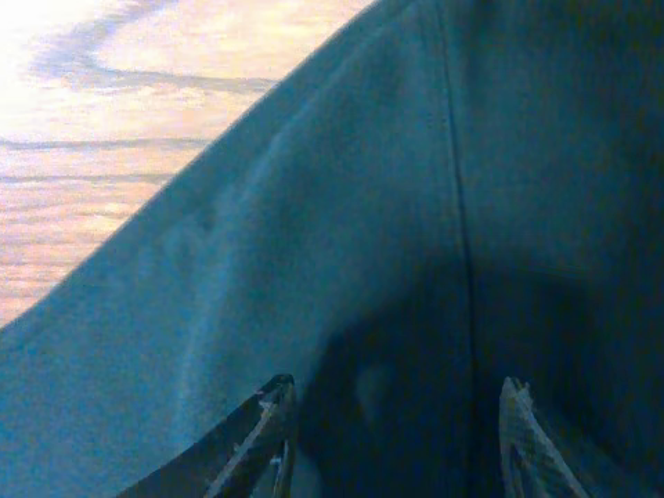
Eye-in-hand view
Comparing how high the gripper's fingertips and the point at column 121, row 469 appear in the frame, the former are higher.
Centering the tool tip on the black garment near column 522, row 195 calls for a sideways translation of 31 millimeters right.
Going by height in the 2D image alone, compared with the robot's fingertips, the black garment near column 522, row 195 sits higher.
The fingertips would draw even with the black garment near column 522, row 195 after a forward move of 37 millimeters.
